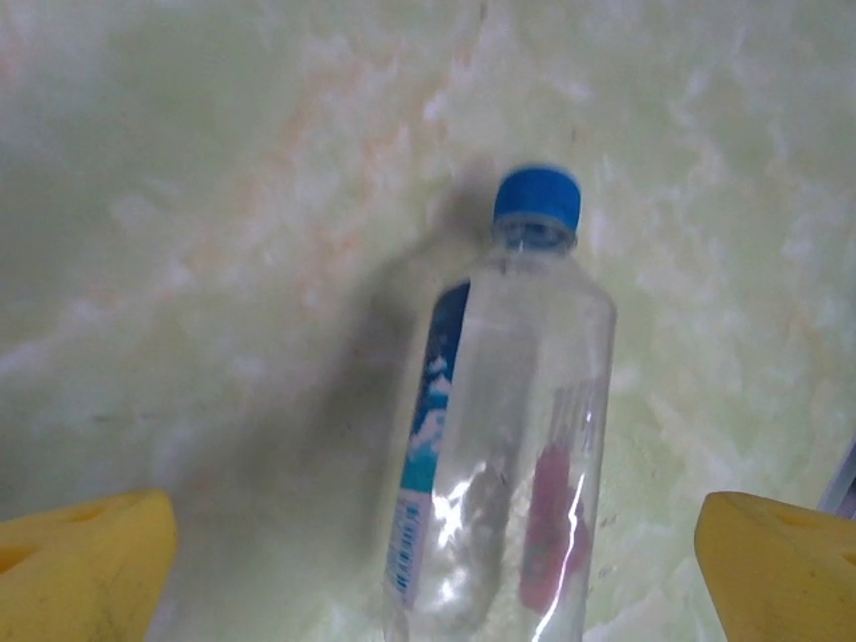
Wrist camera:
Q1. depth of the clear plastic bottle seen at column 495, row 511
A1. 13.9 centimetres

